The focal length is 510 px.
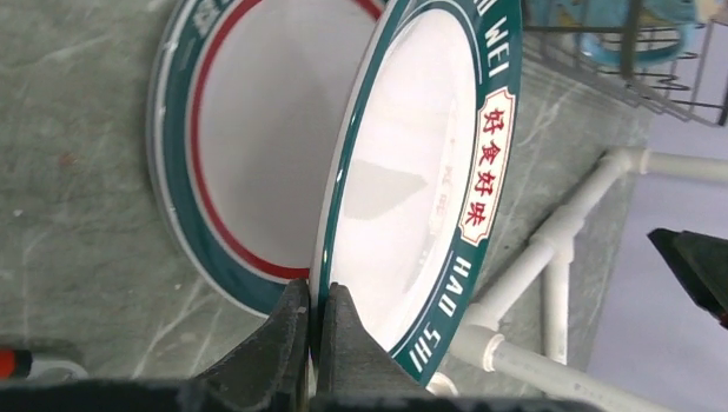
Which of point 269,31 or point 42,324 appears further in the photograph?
point 269,31

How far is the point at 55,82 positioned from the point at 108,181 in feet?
0.142

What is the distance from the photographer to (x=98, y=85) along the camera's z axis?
20.3cm

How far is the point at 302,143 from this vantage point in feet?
0.884

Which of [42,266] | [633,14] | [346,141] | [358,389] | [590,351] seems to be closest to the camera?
[358,389]

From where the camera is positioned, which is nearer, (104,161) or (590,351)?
(104,161)

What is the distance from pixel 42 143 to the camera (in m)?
0.191

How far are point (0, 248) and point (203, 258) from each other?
0.076 metres

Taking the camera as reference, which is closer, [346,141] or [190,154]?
[346,141]

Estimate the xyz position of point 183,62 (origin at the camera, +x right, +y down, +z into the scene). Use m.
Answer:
(-0.073, -0.057, 0.205)

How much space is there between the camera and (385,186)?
8.06 inches

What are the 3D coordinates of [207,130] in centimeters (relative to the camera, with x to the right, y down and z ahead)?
(-6.9, -3.3, 22.4)

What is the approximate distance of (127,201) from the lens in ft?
0.721

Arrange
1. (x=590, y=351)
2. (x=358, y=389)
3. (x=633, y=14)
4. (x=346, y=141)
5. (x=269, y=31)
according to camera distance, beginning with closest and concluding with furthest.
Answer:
1. (x=358, y=389)
2. (x=346, y=141)
3. (x=269, y=31)
4. (x=633, y=14)
5. (x=590, y=351)

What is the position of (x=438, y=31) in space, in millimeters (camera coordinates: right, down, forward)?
(29, -69, 206)

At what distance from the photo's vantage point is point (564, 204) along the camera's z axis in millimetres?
602

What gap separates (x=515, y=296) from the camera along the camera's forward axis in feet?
1.576

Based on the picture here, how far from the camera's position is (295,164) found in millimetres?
267

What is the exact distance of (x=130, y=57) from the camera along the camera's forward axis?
0.691 ft

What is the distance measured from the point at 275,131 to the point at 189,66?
2.29 inches

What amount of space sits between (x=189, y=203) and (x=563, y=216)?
0.442 meters

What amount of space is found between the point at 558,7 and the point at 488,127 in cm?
17.1

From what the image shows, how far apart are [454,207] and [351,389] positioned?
19.6cm
